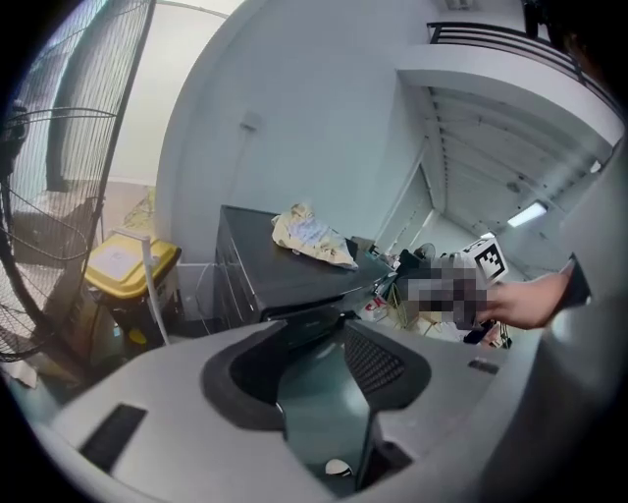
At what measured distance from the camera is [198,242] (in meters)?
0.732

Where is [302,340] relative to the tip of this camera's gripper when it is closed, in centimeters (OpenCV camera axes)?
(-3.5, 15.6, 19.9)

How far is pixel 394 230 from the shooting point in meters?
2.978

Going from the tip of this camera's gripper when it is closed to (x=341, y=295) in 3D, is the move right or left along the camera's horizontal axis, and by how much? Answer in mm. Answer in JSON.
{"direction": "right", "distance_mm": 58}

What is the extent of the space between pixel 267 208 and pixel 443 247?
573.3 cm

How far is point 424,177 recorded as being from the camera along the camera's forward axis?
245.3 centimetres

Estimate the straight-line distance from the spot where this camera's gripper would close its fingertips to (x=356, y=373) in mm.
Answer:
47

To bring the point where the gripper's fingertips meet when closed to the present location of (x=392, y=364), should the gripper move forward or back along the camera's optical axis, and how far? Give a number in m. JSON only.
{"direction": "back", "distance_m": 0.052}

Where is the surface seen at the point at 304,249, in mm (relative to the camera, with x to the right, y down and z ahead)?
(-27, -2, 414)

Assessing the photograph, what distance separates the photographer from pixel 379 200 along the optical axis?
1621 mm

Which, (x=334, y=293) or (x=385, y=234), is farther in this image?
(x=385, y=234)

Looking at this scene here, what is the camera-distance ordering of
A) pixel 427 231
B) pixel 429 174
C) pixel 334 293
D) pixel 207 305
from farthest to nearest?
pixel 427 231
pixel 429 174
pixel 207 305
pixel 334 293

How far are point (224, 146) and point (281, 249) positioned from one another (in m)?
0.625

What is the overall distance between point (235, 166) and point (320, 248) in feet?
2.103

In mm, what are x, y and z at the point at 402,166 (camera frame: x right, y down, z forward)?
(1101, -1038, 1536)

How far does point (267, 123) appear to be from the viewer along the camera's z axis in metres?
0.604

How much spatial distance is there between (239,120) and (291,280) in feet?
2.576

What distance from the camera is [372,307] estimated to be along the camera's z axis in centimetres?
113.5

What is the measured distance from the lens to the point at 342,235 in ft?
5.096

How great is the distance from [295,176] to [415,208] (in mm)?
3419

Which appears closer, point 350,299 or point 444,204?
point 350,299

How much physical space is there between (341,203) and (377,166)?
54.3 cm

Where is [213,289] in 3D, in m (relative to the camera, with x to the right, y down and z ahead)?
(-0.553, 0.217, 0.703)

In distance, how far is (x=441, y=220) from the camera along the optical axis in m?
4.270

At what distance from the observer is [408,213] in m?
2.984

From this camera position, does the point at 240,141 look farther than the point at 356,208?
No

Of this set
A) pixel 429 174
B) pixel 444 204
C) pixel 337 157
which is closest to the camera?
pixel 337 157
